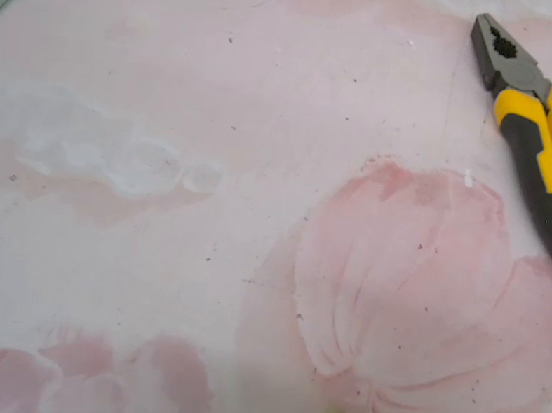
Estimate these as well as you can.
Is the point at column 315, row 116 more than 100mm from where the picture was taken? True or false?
True.
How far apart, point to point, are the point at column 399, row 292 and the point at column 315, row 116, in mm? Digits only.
92
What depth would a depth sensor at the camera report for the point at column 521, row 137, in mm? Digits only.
193
